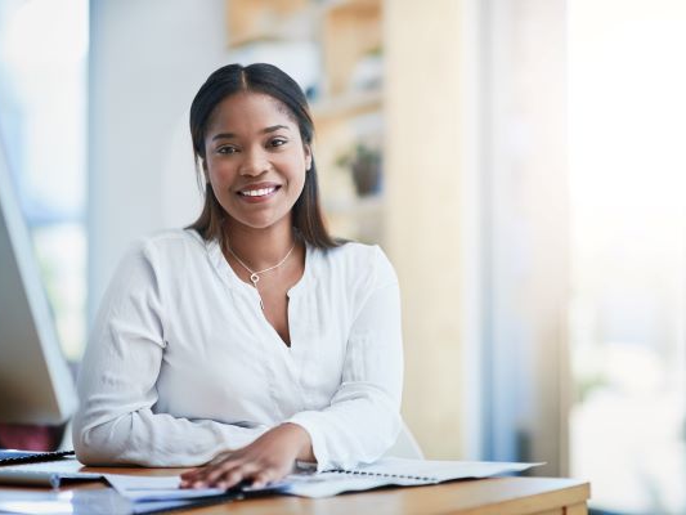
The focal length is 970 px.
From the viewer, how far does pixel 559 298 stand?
9.14 ft

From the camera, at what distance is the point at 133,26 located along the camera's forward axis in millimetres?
4395

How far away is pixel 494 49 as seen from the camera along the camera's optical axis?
9.75 ft

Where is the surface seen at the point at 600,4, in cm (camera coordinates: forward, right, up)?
(269, 72, 71)

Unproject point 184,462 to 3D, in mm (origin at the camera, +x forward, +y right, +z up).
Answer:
(1243, -203, -264)

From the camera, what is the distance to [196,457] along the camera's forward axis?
124 centimetres

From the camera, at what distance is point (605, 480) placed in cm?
264

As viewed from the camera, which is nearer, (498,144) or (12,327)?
(12,327)

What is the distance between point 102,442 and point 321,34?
8.64ft

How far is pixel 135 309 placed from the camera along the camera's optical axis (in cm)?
136

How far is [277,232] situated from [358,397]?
0.32m

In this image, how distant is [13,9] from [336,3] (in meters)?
1.74

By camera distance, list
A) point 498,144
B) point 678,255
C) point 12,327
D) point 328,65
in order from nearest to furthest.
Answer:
point 12,327 → point 678,255 → point 498,144 → point 328,65

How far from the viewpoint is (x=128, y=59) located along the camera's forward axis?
14.4 ft

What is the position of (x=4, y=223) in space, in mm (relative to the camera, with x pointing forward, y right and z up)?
(1121, -391, 39)

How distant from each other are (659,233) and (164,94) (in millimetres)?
2595

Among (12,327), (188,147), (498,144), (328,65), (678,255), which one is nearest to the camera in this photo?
(12,327)

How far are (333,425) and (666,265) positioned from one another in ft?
5.03

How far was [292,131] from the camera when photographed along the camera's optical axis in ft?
4.90

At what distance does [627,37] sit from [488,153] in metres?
0.58

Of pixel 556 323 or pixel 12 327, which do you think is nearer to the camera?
pixel 12 327

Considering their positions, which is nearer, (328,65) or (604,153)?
(604,153)

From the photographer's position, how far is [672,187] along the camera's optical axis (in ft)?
8.11
